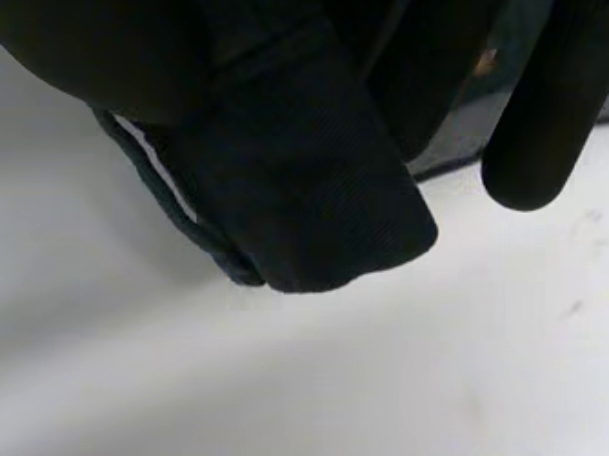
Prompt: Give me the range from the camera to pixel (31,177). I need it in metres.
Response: It's roughly 0.174 metres from the lens.

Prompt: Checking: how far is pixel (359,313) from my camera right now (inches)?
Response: About 8.5 inches.

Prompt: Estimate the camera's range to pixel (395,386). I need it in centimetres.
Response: I'd say 22.3 centimetres.

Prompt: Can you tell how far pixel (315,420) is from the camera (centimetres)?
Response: 21.1 centimetres or so.

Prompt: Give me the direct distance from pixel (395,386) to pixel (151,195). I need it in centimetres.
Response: 9.6 centimetres or so.

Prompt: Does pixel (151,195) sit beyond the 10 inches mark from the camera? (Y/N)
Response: N.

